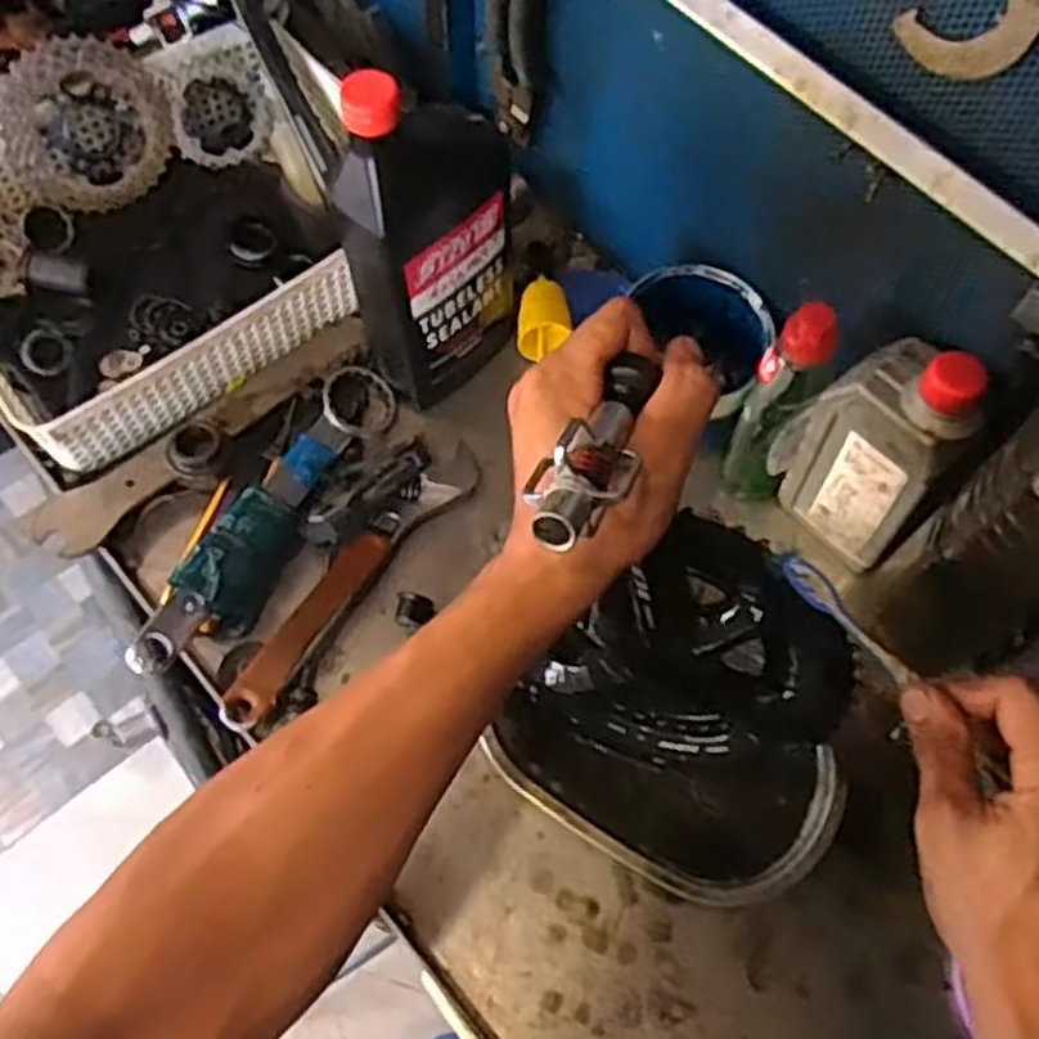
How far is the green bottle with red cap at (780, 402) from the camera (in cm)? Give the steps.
Opposite edges: (827, 303), (736, 495)
True size parallel to the image plane ≈ 13.4 cm
Size in pixels = √((827 − 736)² + (495 − 303)²) = 212 px
Focal length ≈ 970 px
Depth = focal length × true size ÷ size in pixels = 970 × 13.4 ÷ 212 = 61.3 cm
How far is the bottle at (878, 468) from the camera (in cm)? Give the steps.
Opposite edges: (972, 354), (820, 542)
True size parallel to the image plane ≈ 14.4 cm
Size in pixels = √((972 − 820)² + (542 − 354)²) = 242 px
Depth = focal length × true size ÷ size in pixels = 970 × 14.4 ÷ 242 = 57.7 cm
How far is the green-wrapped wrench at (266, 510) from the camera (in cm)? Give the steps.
Opposite edges: (370, 369), (160, 672)
True size parallel to the image plane ≈ 23.9 cm
Size in pixels = √((370 − 160)² + (672 − 369)²) = 369 px
Depth = focal length × true size ÷ size in pixels = 970 × 23.9 ÷ 369 = 62.8 cm
